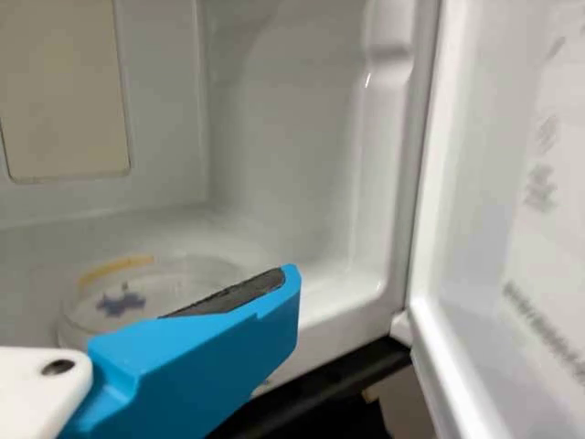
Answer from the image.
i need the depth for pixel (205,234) 37.0 cm
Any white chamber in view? yes
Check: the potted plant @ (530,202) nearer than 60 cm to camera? No potted plant in view, so I can't say.
